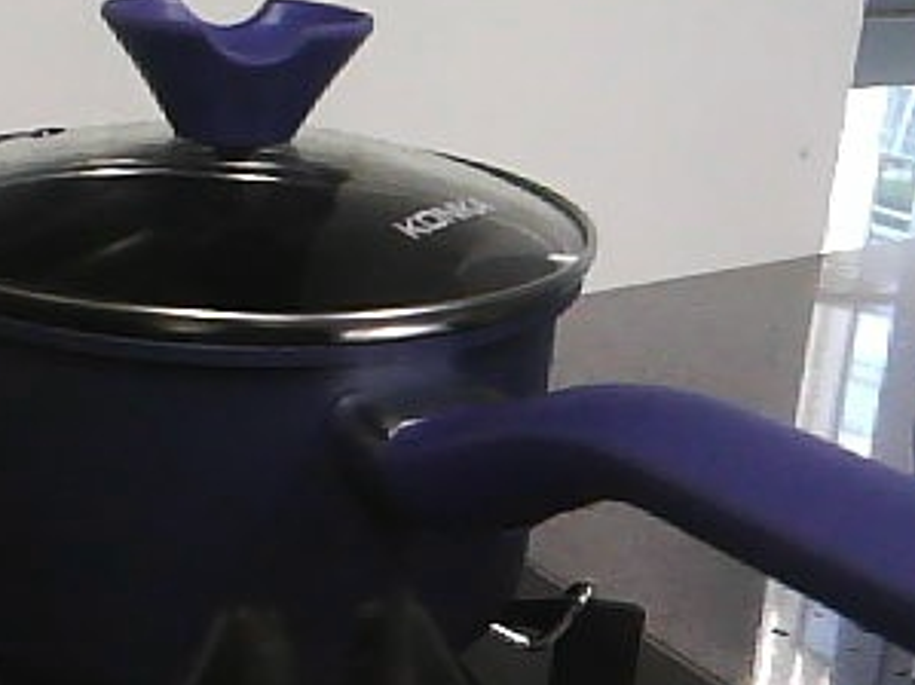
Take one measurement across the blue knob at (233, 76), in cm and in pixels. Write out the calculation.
Physical size: about 2.9 cm
Edge pixels: (230, 151), (236, 23)
Size in the image = sqrt((236 - 230)^2 + (151 - 23)^2) = 128 px
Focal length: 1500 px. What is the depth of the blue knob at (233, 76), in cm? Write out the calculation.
Depth = focal length * physical size / size in the image = 1500 * 2.9 / 128 = 34.0 cm
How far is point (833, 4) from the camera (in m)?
0.865
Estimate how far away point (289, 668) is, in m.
0.098
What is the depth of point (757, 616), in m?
0.494
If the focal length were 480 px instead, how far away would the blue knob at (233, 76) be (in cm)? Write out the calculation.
Depth = focal length * physical size / size in the image = 480 * 2.9 / 128 = 10.9 cm
